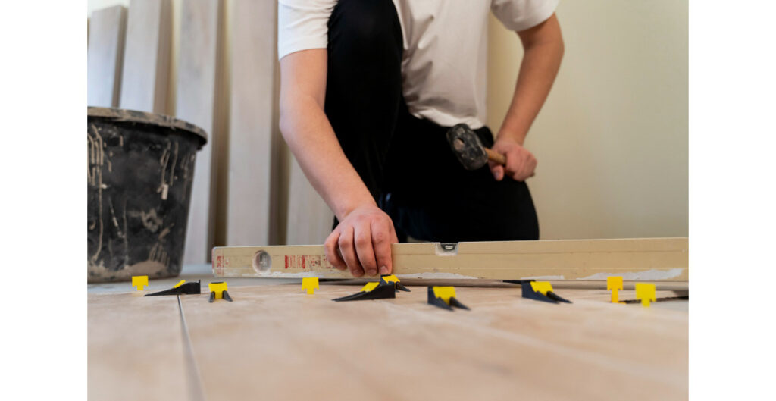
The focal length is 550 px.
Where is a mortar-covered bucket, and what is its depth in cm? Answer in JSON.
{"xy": [137, 192], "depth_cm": 109.3}
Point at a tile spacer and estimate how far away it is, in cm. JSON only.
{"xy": [372, 292], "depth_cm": 59.1}
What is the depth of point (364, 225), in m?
0.708
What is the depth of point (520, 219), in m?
1.177
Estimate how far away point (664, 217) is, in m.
1.218
